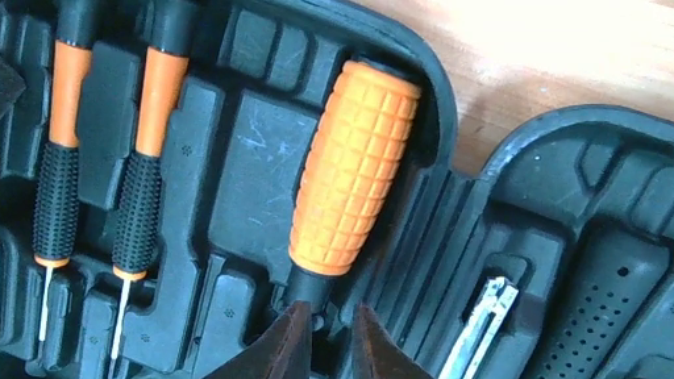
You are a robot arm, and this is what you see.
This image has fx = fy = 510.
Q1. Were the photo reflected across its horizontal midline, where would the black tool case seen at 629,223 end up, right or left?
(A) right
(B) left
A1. (A) right

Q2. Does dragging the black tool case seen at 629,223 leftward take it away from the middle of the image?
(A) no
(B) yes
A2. (A) no

